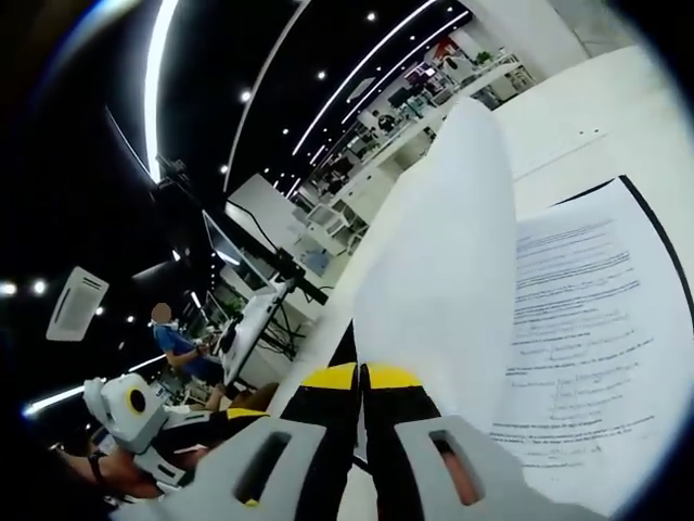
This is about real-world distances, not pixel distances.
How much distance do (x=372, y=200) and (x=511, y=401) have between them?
2695mm

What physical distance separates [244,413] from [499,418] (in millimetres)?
240

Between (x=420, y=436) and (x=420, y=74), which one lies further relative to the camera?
(x=420, y=74)

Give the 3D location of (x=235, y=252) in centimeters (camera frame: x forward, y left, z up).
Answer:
(44.3, 25.5, 2.7)

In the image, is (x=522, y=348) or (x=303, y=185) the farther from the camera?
(x=303, y=185)

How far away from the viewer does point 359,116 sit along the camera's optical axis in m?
5.039

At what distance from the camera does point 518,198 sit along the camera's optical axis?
0.264 meters

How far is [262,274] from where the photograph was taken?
1.472 feet

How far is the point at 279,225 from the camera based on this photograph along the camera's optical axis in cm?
434.0

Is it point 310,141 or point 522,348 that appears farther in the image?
point 310,141

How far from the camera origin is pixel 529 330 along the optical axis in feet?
0.470

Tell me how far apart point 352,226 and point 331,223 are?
12.76 inches

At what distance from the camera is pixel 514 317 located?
0.539 ft

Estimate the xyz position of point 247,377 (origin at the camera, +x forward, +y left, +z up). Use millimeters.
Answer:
(1509, 847, -881)

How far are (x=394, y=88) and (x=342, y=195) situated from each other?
4116 millimetres

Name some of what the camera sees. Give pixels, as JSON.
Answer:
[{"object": "page", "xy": [444, 250]}, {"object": "printed sheet", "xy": [574, 337]}]

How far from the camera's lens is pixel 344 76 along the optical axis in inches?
144.83

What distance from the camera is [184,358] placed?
1.495 metres
